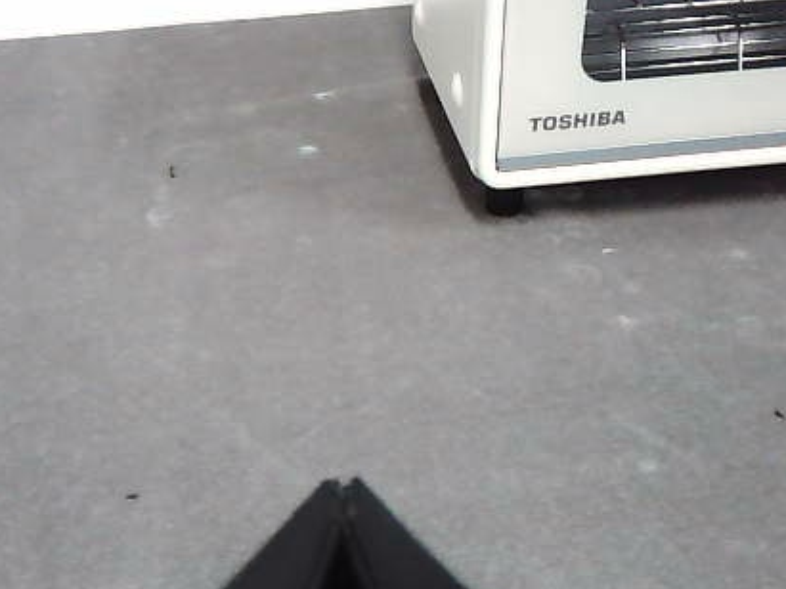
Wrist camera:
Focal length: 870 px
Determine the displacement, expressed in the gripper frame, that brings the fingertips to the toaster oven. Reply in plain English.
Shift 11.2 cm right, 6.5 cm up and 26.0 cm forward.

